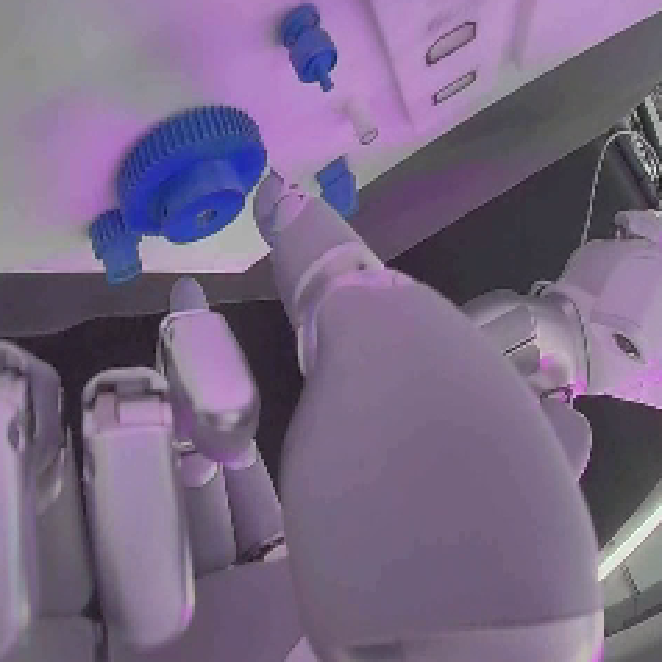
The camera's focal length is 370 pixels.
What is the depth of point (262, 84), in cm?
12.4
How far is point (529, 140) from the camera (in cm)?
34.2
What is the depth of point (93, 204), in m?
0.134
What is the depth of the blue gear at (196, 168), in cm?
13.1
